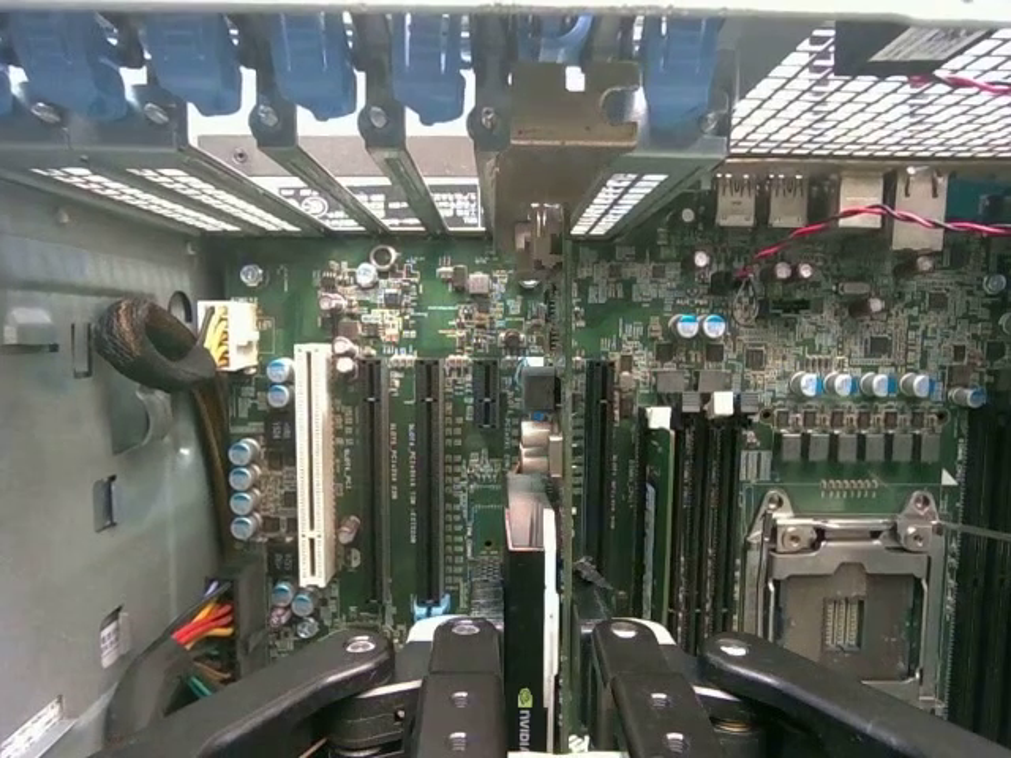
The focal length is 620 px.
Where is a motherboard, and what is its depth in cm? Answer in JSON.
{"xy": [746, 425], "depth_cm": 21.8}
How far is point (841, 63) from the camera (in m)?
0.097
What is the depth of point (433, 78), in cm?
10.2
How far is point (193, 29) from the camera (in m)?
0.098
